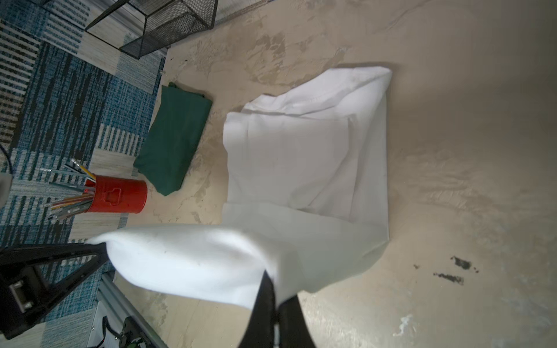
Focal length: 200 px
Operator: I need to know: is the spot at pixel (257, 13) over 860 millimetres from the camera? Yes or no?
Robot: No
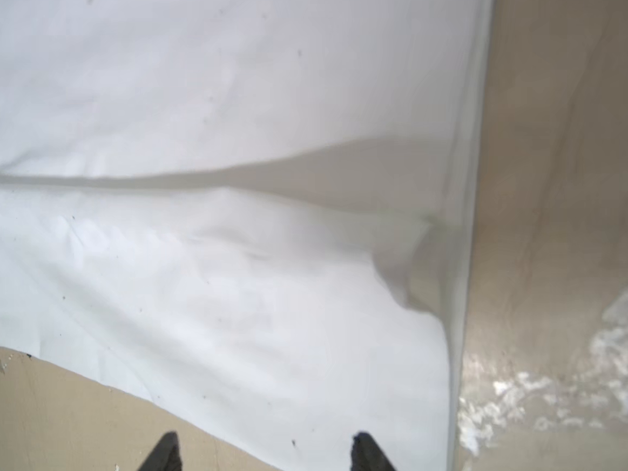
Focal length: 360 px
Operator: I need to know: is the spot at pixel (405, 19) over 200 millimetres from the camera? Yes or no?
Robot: No
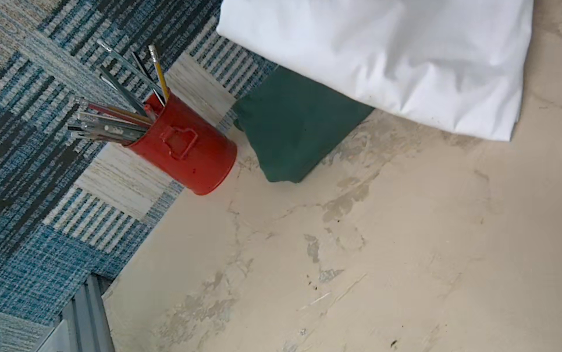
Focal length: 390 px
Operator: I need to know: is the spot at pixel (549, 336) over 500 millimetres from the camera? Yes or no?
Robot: No
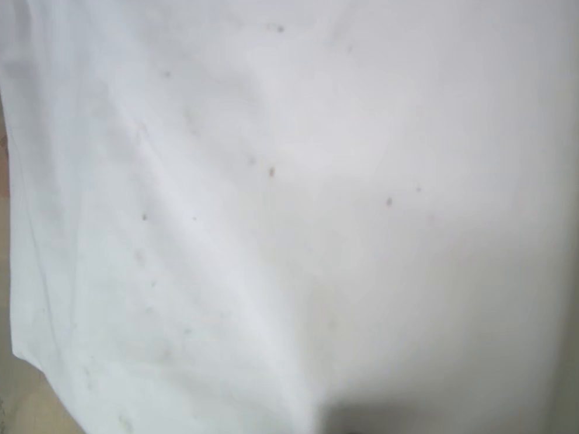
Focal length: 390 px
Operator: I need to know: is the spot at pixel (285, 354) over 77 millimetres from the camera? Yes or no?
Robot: Yes
